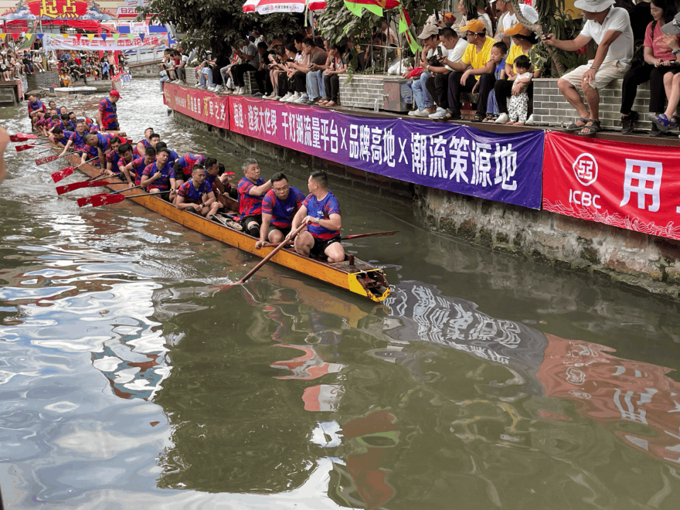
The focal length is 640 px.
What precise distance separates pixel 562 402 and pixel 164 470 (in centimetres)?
342

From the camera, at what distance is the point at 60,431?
5426 millimetres

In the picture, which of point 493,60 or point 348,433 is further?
point 493,60

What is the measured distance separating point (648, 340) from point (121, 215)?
10.4 meters

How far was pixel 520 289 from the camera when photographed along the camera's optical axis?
8445 mm

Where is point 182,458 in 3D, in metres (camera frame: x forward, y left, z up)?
(5.04, 1.23, -1.59)

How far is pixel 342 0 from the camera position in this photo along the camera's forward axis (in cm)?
1378

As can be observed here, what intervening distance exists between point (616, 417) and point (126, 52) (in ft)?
172

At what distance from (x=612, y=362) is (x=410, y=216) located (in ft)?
20.6

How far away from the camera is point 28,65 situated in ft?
137

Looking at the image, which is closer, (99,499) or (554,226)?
(99,499)

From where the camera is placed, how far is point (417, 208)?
11938mm

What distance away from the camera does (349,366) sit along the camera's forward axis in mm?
6574

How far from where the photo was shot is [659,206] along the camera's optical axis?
7.32m

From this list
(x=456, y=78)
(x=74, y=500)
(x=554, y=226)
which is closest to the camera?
(x=74, y=500)

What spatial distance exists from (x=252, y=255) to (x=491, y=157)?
404 centimetres

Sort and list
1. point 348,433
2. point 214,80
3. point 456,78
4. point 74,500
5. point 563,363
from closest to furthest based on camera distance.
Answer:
1. point 74,500
2. point 348,433
3. point 563,363
4. point 456,78
5. point 214,80

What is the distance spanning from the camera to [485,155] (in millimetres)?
9680

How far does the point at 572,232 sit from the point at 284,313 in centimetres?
404

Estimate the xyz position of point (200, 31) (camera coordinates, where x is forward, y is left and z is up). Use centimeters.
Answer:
(2141, 464, 744)

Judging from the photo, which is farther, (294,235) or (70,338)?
(294,235)

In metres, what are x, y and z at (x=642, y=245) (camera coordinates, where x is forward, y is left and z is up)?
(7.82, -3.67, 0.12)

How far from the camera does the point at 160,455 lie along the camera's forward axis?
5066 mm
